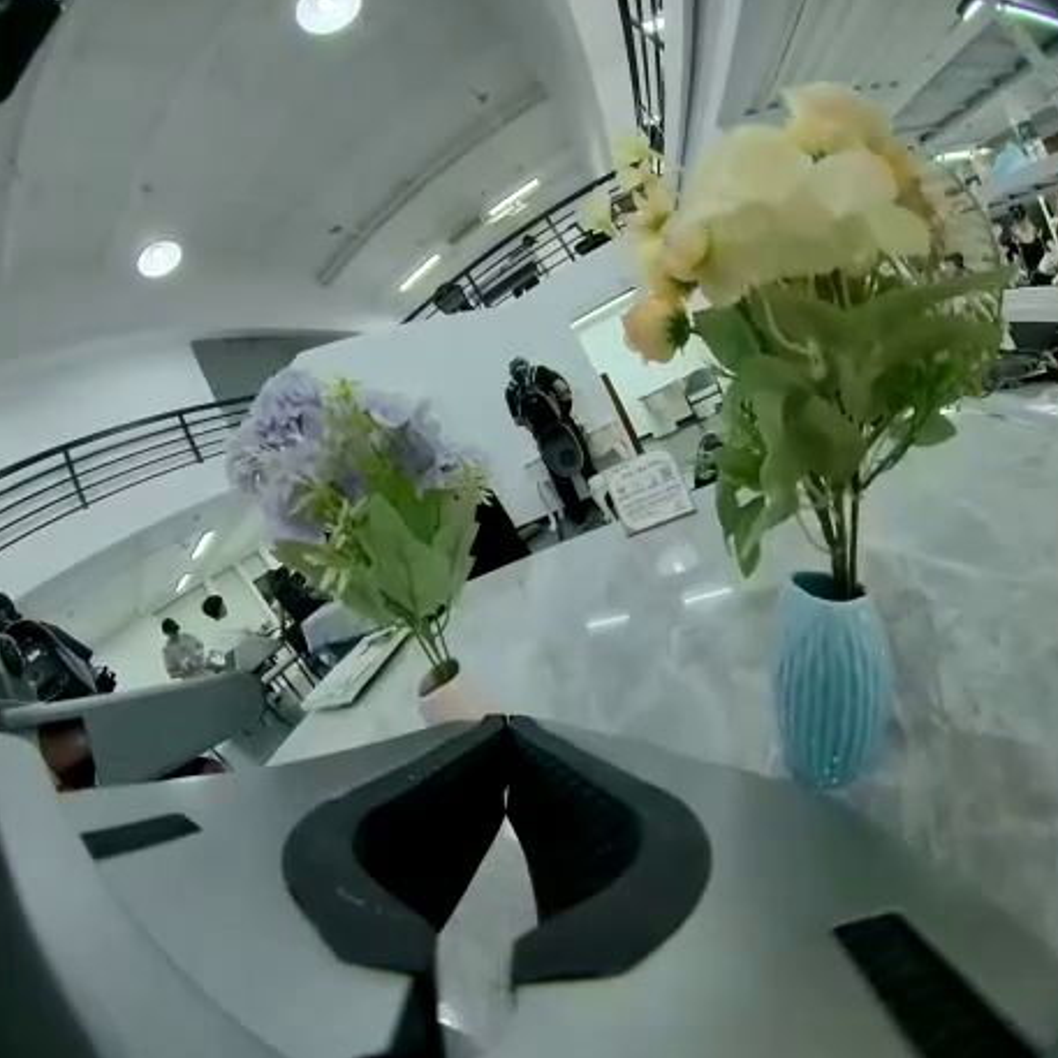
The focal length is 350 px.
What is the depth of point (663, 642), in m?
0.306
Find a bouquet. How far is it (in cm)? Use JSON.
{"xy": [369, 501], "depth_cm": 15.5}
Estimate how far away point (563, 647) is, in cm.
38.5
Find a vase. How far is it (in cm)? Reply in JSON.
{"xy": [450, 698], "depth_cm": 18.2}
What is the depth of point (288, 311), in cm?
428.7
